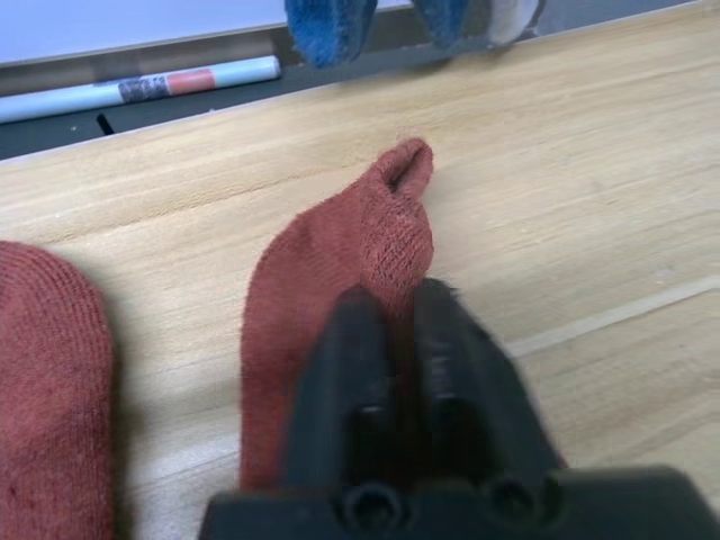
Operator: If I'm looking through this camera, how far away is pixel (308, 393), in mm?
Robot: 71 mm
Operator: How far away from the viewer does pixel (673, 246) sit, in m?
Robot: 0.157 m
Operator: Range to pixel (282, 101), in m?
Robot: 0.197 m
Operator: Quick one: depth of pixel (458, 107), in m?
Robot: 0.198 m
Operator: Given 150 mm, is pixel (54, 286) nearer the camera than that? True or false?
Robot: True
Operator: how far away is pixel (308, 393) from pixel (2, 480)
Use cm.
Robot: 6.9 cm
